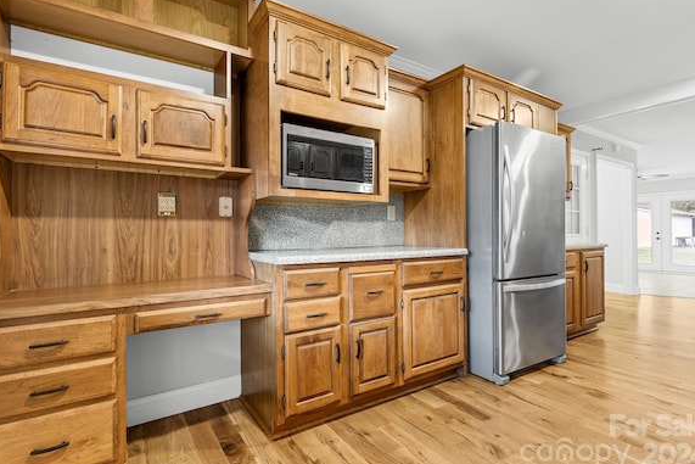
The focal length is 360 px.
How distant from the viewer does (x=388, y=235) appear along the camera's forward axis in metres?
3.07

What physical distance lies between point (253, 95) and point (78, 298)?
1.38 metres

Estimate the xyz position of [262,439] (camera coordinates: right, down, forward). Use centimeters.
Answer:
(-44, 107, 189)

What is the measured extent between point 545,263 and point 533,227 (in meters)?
0.32

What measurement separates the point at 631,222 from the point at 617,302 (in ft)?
5.06

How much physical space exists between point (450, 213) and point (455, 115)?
74cm

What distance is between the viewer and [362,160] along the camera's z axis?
2.34 meters

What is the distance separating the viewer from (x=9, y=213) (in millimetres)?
1662

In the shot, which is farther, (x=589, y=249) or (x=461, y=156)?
(x=589, y=249)

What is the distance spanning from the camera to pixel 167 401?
212 centimetres

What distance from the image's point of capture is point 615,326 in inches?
159

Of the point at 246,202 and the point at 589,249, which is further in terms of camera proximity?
the point at 589,249

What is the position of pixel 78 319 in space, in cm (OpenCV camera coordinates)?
(-107, 35, 144)

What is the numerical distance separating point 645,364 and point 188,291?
338 cm

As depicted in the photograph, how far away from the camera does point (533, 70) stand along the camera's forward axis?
11.1 feet

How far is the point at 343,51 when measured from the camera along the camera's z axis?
87.0 inches

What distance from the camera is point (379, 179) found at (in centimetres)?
241

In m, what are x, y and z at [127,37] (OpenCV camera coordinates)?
(-1.15, -1.01, 1.86)

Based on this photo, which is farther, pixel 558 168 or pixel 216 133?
pixel 558 168

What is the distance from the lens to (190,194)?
2153mm

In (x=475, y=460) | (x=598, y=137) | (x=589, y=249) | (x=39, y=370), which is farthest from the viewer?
(x=598, y=137)

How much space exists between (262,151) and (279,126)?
0.56ft

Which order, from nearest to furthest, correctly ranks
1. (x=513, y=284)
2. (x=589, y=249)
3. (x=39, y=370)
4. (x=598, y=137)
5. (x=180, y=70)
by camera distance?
(x=39, y=370) < (x=180, y=70) < (x=513, y=284) < (x=589, y=249) < (x=598, y=137)
